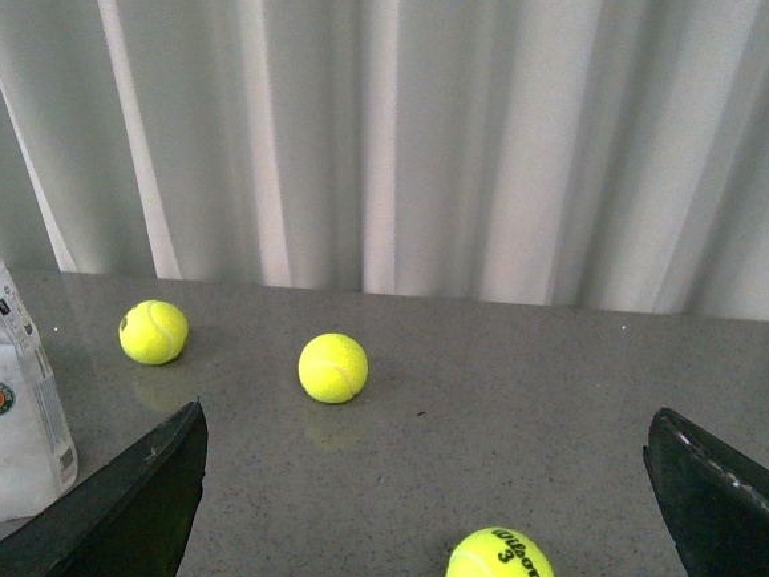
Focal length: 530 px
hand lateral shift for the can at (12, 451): 0.257 metres to the left
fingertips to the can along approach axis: 0.183 metres
